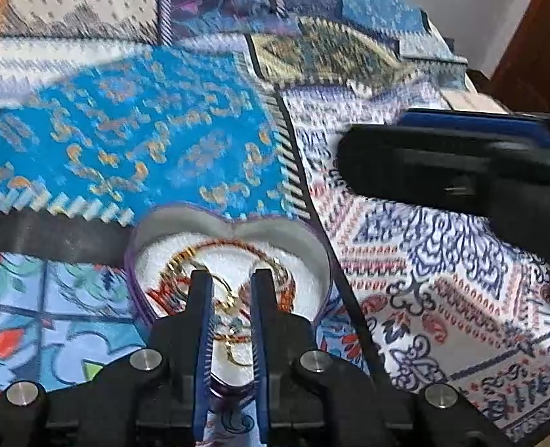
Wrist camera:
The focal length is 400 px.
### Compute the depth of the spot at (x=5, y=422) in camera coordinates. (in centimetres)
5.7 cm

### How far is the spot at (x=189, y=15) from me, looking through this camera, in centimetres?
53.6 cm

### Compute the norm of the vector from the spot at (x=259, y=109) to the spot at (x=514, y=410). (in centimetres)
27.5 cm

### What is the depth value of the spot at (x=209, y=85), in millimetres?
335 mm

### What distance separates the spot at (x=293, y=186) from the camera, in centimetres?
27.9 cm

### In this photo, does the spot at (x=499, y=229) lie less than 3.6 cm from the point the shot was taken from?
Nope

